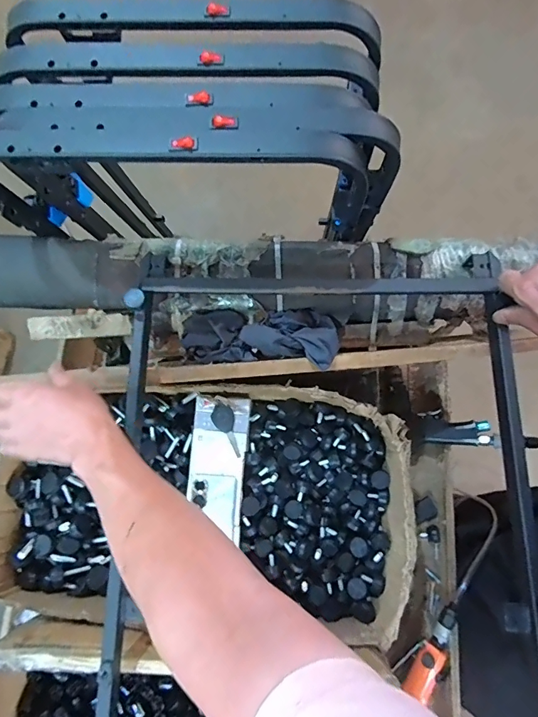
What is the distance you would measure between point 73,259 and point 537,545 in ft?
2.32

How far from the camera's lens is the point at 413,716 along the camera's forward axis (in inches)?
8.87

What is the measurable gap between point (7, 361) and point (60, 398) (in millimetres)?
1204

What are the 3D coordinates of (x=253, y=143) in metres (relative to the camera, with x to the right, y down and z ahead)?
(-0.016, -0.222, 0.428)

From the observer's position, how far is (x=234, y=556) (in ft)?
1.17

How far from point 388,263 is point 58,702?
2.583 ft

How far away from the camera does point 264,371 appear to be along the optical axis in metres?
0.59

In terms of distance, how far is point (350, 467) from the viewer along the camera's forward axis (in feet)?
2.13

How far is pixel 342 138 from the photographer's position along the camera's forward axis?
1.420 ft

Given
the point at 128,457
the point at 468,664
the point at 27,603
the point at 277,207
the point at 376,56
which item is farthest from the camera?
the point at 277,207

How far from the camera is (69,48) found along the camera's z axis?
1.575 feet

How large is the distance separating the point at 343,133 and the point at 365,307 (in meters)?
0.24

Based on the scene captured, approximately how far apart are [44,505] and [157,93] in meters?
0.58

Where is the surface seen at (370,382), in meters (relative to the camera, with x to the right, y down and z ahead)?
(0.186, 0.044, 0.759)

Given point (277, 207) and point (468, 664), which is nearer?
point (468, 664)

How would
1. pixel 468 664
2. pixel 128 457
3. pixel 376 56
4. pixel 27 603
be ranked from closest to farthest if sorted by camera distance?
pixel 128 457 < pixel 376 56 < pixel 27 603 < pixel 468 664

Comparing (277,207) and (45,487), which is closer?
(45,487)

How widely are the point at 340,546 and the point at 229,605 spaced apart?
0.37m

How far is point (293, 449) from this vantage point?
0.66 m

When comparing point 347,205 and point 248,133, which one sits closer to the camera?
point 248,133

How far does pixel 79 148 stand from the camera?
0.44 meters

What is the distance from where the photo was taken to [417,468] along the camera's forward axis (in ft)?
2.47

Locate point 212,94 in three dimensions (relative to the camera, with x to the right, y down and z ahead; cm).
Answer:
(-6.1, -28.3, 44.7)
